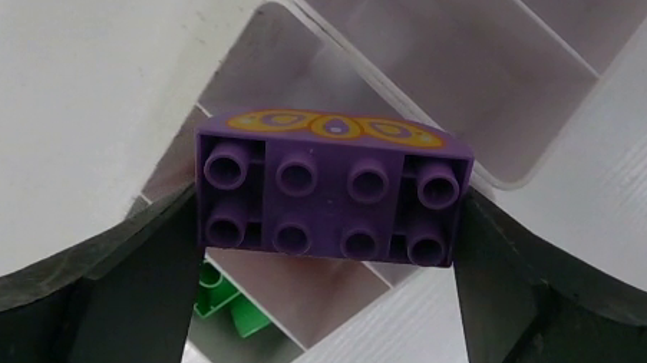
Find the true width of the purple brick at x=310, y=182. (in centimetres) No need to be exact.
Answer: approximately 4 cm
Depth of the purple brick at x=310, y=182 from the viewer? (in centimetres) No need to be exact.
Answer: approximately 12 cm
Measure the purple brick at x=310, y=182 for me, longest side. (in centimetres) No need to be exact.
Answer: approximately 6 cm
